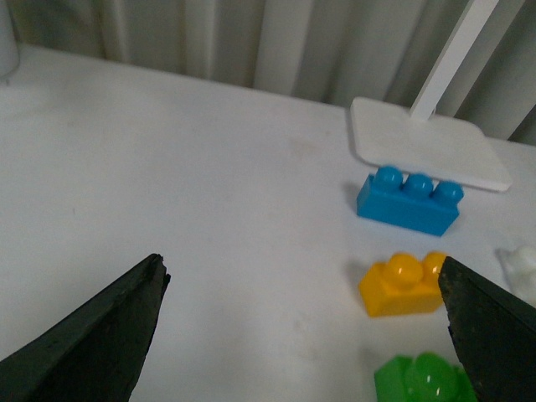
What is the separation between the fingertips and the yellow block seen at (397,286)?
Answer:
17.5 cm
